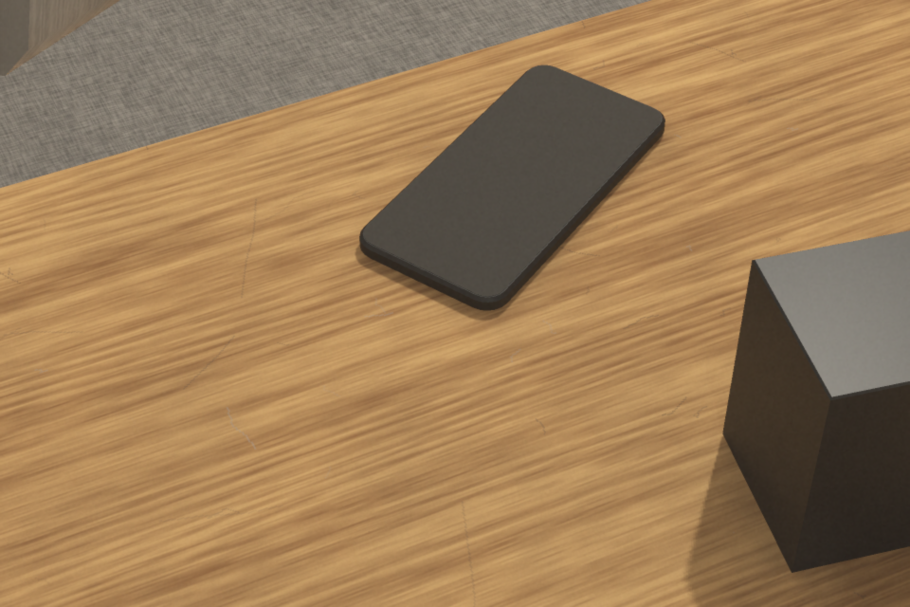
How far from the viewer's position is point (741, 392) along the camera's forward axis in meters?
0.74

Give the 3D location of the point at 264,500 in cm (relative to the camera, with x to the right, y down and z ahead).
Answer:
(-7.3, 7.6, 74.4)

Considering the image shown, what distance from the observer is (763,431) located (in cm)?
72.4

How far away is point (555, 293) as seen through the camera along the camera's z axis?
0.83m

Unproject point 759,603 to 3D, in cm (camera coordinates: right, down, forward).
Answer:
(11.3, 11.1, 71.3)

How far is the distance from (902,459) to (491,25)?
51.86 inches

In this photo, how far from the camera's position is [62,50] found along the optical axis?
1918mm

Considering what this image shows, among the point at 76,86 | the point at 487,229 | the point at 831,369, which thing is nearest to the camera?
the point at 831,369

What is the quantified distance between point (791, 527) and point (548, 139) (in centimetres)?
24.8

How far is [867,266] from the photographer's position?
0.70 metres

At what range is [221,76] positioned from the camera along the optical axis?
1.89 m

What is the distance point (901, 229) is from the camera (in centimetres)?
86.0

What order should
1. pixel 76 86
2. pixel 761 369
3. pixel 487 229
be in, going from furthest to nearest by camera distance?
pixel 76 86, pixel 487 229, pixel 761 369

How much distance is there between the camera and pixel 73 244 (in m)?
0.84

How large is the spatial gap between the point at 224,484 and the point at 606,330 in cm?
17.6

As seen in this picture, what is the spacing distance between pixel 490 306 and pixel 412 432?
0.245 ft

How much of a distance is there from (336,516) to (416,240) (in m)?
0.15

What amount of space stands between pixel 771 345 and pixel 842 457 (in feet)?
0.16

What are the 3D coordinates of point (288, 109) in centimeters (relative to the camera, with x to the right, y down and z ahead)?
(-7.9, -9.2, 91.3)

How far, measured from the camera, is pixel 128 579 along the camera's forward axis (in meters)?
0.72

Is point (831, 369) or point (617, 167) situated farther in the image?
point (617, 167)

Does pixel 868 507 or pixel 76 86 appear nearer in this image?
pixel 868 507
